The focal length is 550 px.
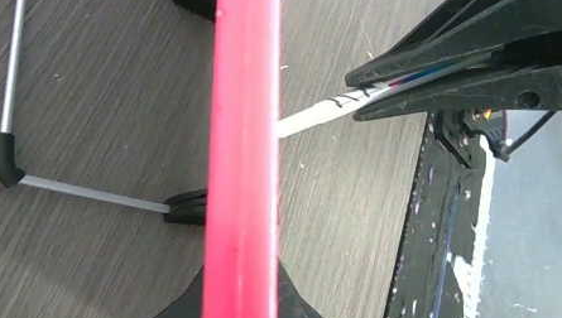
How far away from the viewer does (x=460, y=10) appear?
286 mm

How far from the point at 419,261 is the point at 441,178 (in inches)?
3.96

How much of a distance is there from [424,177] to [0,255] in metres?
0.393

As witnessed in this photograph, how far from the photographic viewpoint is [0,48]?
27.1 centimetres

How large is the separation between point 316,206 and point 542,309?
39.7 centimetres

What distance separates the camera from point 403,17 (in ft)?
1.898

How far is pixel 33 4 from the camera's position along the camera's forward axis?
290 millimetres

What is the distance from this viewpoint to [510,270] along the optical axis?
614 millimetres

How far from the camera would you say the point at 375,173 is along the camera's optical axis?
478 mm

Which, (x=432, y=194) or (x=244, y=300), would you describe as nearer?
(x=244, y=300)

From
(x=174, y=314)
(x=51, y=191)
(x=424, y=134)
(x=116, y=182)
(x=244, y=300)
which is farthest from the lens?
(x=424, y=134)

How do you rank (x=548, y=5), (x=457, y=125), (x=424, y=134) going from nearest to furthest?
1. (x=548, y=5)
2. (x=424, y=134)
3. (x=457, y=125)

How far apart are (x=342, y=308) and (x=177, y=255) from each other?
15.1cm

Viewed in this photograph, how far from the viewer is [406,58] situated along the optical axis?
25.9cm

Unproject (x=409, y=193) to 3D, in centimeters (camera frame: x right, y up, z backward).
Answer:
(11.8, -3.3, -50.8)

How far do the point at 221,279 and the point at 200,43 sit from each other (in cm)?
32.5

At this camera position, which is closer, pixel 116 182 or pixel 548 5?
pixel 548 5

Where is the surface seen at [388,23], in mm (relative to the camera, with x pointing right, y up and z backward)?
(105, 132, -553)

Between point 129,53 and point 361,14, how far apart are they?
268mm

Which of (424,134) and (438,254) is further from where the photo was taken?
(424,134)

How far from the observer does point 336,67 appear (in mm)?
473

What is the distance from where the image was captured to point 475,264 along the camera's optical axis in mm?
561

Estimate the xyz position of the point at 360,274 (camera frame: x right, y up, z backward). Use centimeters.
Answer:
(6.2, -9.2, -43.0)
